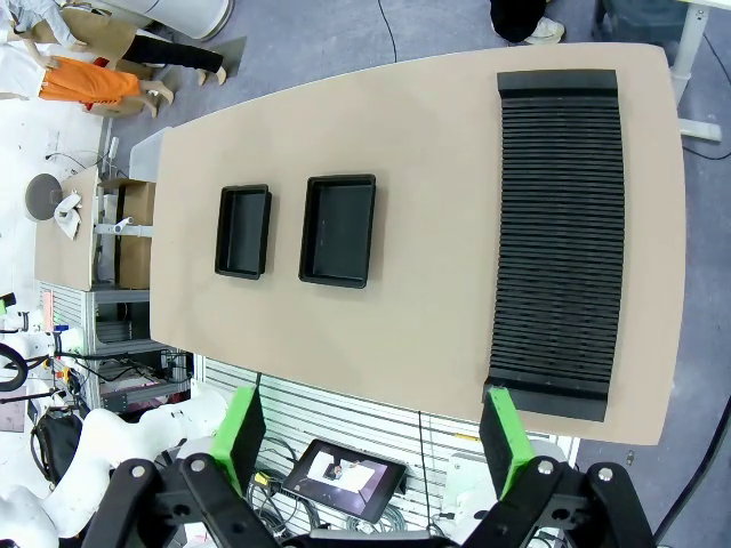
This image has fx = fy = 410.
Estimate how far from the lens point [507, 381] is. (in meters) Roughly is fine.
0.55 m
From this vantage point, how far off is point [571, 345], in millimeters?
507 mm
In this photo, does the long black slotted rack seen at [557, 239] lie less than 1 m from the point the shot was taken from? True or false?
True
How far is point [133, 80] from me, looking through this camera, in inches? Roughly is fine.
86 in
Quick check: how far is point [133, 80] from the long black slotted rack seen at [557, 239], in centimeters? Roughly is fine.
280 cm
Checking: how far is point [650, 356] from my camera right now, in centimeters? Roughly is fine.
46 cm
